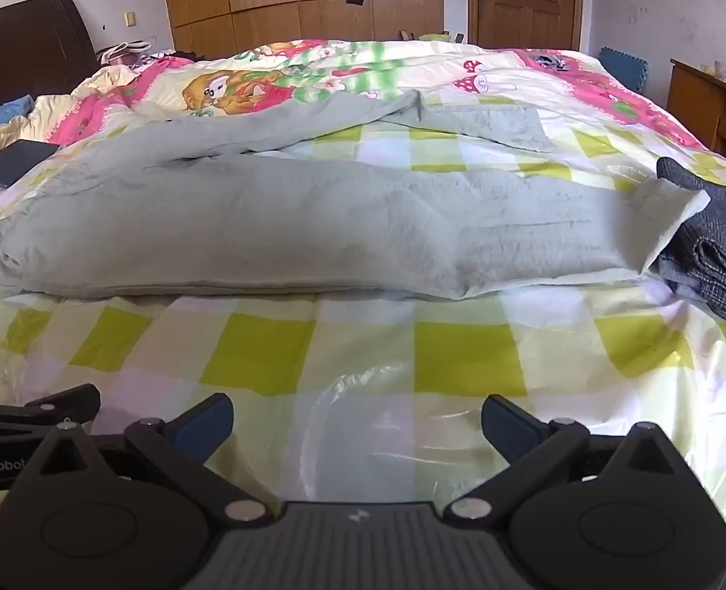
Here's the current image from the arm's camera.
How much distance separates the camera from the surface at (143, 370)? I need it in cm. roughly 19.3 cm
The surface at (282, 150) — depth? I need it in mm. roughly 414 mm
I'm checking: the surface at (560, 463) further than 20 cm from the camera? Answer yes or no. no
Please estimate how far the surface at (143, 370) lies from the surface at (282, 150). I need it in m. roughly 0.307 m
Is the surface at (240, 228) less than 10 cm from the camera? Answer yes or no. no
